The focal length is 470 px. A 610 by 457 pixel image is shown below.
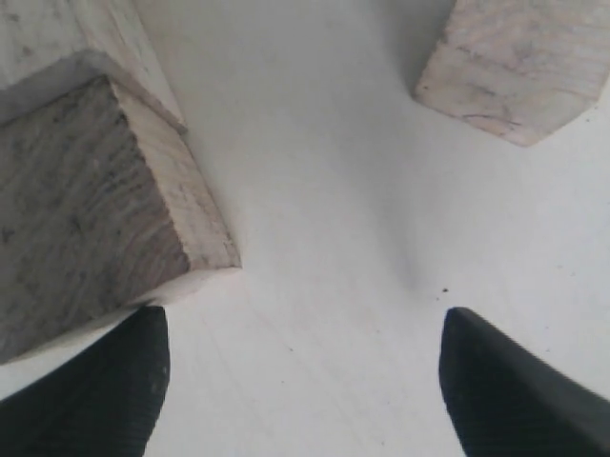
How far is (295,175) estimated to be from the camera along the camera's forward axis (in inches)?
5.80

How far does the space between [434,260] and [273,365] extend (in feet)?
0.189

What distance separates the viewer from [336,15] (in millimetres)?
152

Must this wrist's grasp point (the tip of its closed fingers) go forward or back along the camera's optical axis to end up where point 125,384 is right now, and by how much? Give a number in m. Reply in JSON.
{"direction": "back", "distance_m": 0.027}

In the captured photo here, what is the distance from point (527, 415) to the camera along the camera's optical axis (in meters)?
0.079

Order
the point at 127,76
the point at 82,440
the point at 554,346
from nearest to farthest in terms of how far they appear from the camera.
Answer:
the point at 82,440 → the point at 127,76 → the point at 554,346

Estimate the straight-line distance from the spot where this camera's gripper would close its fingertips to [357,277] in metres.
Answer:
0.030

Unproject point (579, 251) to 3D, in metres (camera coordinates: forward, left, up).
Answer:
(0.138, -0.080, -0.012)

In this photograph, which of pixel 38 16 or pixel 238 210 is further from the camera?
pixel 238 210

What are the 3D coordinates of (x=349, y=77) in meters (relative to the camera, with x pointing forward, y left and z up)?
(0.149, -0.014, 0.042)

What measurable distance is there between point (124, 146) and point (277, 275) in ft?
0.219

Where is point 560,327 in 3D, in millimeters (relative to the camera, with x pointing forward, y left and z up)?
(136, -74, -34)

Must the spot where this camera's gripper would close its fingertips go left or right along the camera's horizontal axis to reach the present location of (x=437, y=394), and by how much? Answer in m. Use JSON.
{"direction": "right", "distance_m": 0.039}

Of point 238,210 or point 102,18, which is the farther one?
point 238,210

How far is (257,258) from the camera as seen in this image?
145 millimetres

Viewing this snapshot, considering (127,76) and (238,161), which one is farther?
(238,161)

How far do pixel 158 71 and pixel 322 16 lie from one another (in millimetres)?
55

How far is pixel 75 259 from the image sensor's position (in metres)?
0.091

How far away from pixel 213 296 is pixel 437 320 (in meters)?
0.068

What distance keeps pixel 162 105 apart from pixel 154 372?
6.7 centimetres

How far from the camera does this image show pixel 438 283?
0.140 metres

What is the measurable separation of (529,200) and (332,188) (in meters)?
0.059

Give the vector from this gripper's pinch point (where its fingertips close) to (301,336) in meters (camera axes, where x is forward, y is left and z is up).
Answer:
(0.021, 0.000, -0.006)

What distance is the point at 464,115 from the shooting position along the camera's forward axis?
0.459ft

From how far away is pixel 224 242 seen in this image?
0.133 meters

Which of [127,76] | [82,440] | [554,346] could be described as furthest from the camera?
[554,346]

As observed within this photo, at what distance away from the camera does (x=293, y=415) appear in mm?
139
